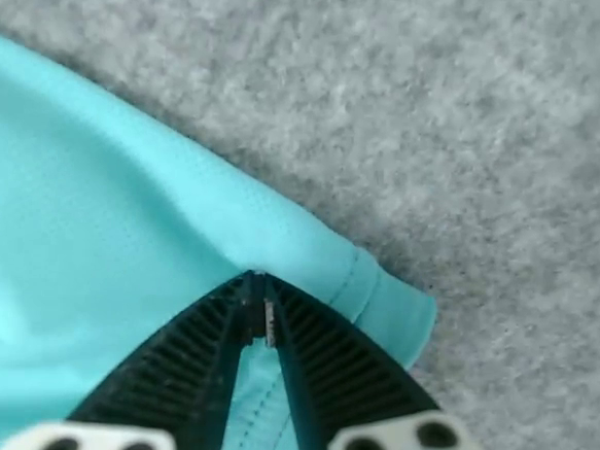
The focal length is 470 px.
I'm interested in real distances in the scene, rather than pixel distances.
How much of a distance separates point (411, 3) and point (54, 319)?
10.9 centimetres

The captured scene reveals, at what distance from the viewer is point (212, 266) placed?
0.11 m

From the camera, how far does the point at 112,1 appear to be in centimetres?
9.2

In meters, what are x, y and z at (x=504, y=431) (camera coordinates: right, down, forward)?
(0.062, 0.062, 0.142)

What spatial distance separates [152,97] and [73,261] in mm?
43

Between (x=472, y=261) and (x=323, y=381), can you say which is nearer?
(x=323, y=381)

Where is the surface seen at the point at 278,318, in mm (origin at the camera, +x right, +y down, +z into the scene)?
(-5, 22, 109)

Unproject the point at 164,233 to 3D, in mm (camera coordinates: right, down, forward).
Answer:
(-32, 2, 109)

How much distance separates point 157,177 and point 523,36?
8.1cm

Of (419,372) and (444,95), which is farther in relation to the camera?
(419,372)

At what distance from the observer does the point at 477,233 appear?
4.45 inches

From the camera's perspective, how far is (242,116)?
0.10 meters

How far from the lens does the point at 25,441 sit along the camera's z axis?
0.07 m

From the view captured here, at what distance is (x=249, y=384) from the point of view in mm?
127

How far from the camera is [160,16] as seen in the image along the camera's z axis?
93 millimetres

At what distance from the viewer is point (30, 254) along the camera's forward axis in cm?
10.9

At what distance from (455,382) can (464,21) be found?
95mm

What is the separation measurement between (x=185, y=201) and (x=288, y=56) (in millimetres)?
39

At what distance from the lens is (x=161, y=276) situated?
11.3 centimetres

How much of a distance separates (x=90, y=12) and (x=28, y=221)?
0.05 meters
